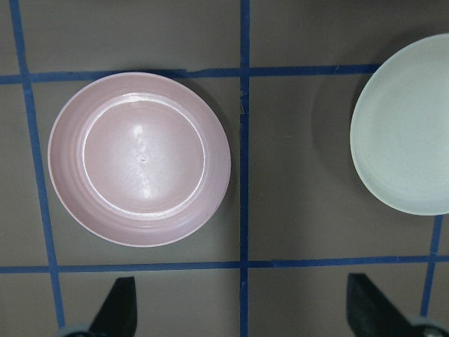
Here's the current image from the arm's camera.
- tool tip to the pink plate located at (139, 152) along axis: 0.237 meters.
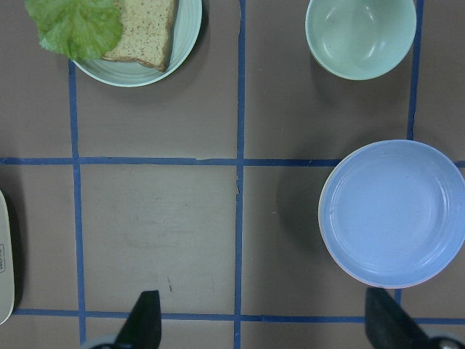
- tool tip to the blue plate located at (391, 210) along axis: 0.327 meters.
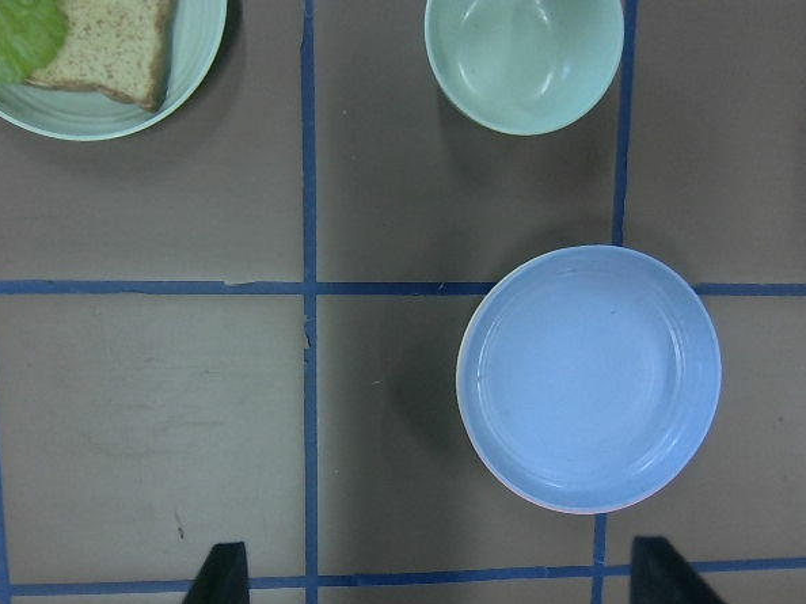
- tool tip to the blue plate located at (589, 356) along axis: 0.345 meters.
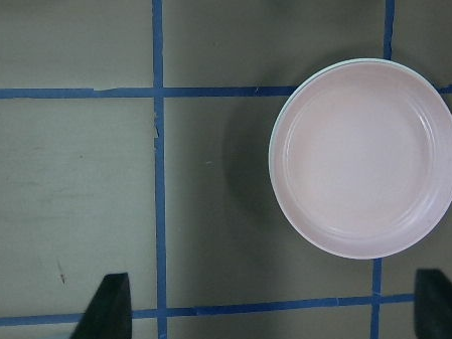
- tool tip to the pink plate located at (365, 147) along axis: 0.342 meters.
